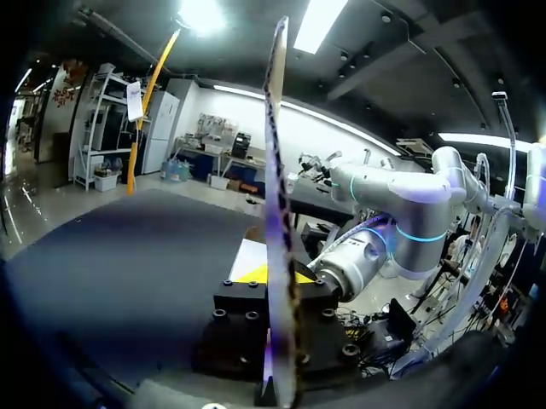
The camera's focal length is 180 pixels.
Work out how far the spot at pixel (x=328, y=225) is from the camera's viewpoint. 96.2 inches, roughly.
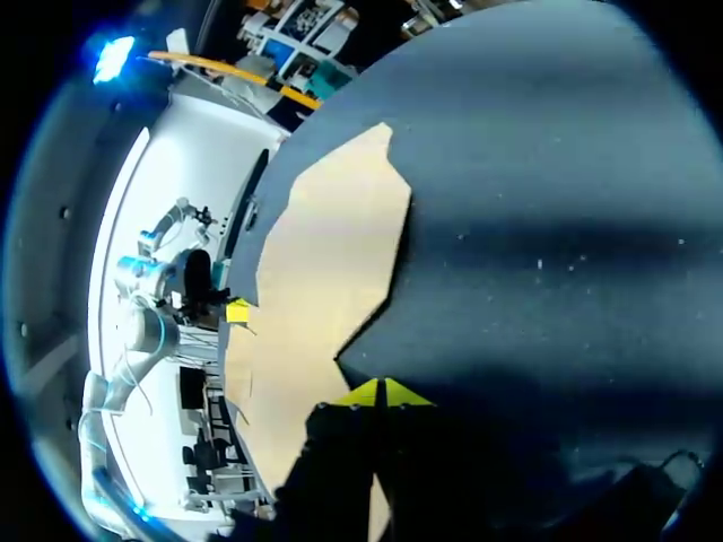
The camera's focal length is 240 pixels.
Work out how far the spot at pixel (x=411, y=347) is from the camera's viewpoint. 4.1 inches, roughly.
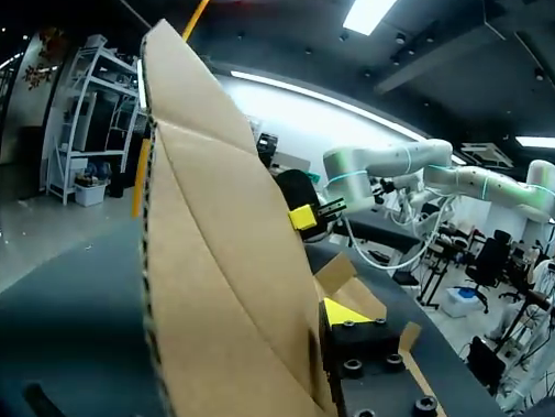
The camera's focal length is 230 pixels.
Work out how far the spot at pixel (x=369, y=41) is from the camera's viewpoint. 107.4 inches, roughly.
